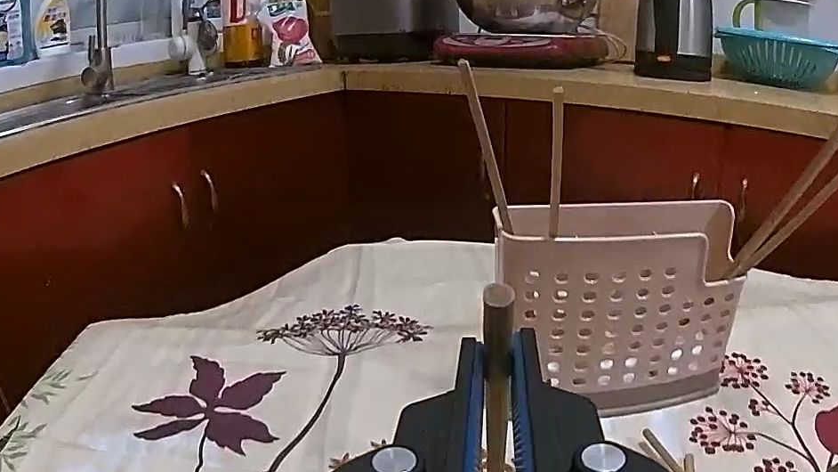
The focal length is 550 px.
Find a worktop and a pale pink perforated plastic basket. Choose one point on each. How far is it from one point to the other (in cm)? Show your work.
Worktop: at (154, 456), depth: about 31.2 cm
Pale pink perforated plastic basket: at (621, 322), depth: about 36.4 cm
Offset across the image: about 34.9 cm
Depth offset = 36.4 - 31.2 = 5.2 cm
Distance = sqrt(offset across the image^2 + depth offset^2) = sqrt(34.9^2 + 5.2^2) = 35.3 cm
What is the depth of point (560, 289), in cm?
35.2
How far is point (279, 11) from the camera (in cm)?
120.9
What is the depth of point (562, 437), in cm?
8.1
